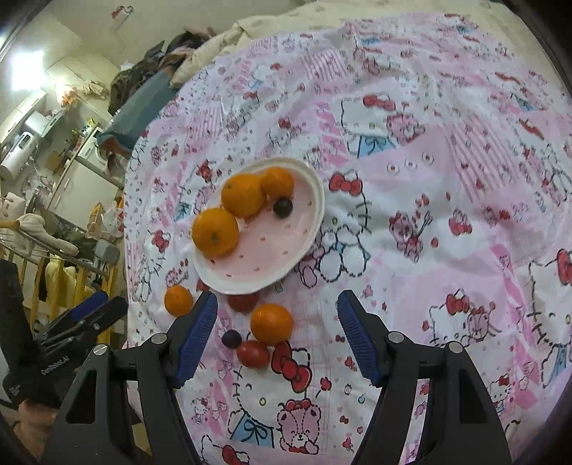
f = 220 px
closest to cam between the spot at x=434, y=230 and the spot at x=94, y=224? The spot at x=434, y=230.
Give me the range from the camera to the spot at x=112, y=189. Around 208.4 cm.
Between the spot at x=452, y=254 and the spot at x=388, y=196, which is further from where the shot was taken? The spot at x=388, y=196.
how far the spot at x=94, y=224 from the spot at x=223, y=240 Around 204.7 cm.
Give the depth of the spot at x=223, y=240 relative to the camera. Around 26.6 cm.
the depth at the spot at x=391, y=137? Around 23.0 cm.
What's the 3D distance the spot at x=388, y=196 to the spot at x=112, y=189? Around 288.6 cm.
